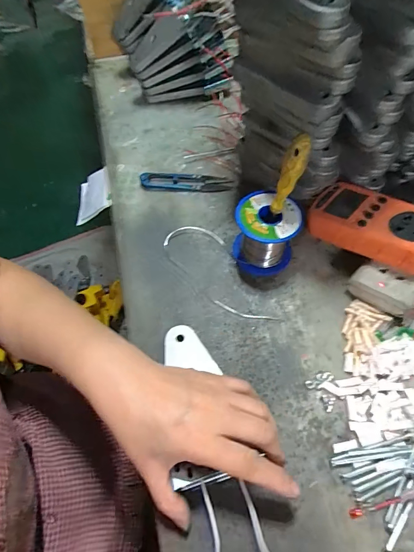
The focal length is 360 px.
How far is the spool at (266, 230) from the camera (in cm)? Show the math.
Edges: (267, 191), (267, 277)
Real size ≈ 9.0 cm
Apparent size = 277 - 191 = 86 px
Depth = focal length * real size / apparent size = 360 * 9.0 / 86 = 37.7 cm
